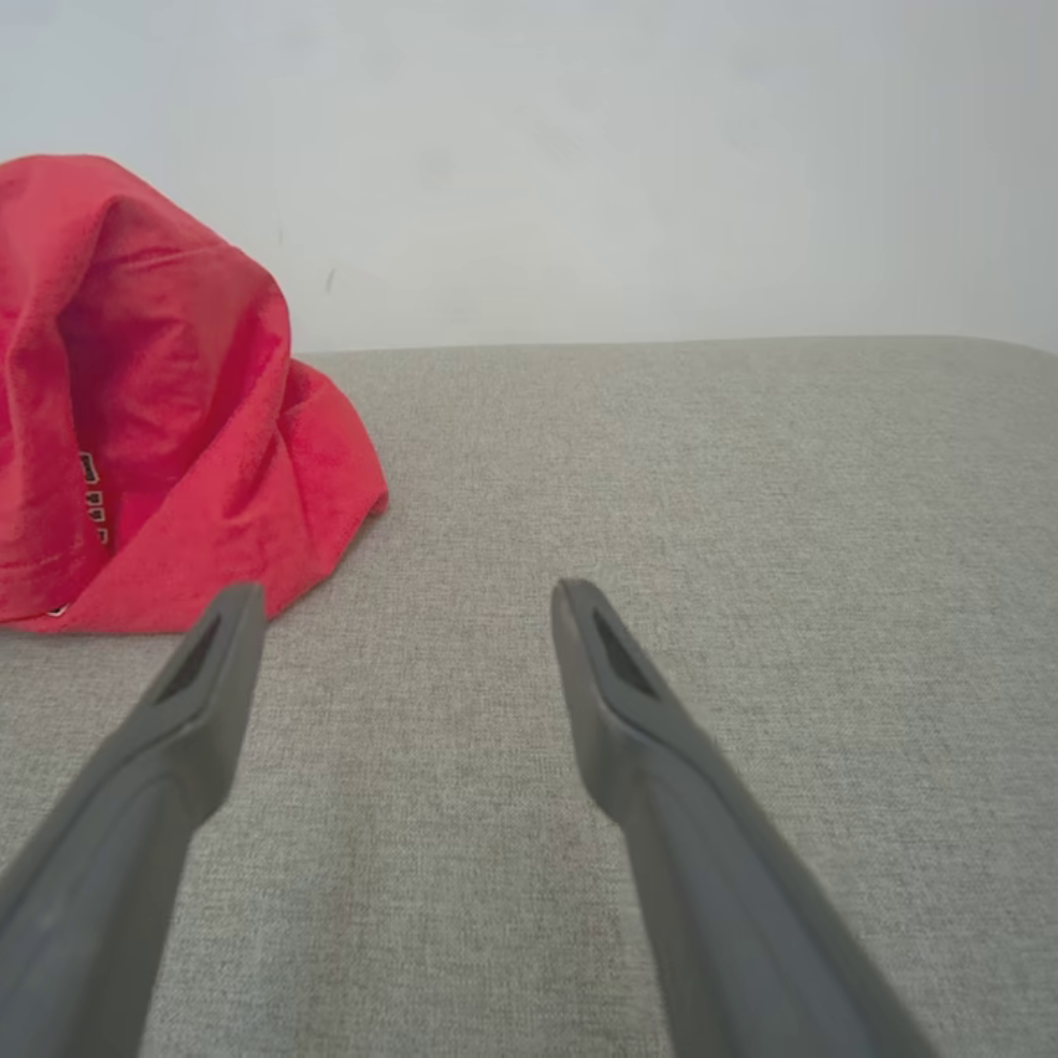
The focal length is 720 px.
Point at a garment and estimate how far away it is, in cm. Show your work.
Location: (80, 398)
Edges: (39, 630), (212, 231)
Apparent size = sqrt((212 - 39)^2 + (630 - 231)^2) = 435 px
True size: about 13.5 cm
Depth = focal length * true size / apparent size = 720 * 13.5 / 435 = 22.3 cm
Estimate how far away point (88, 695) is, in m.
0.21
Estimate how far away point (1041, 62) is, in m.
0.44
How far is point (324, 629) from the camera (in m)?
0.23
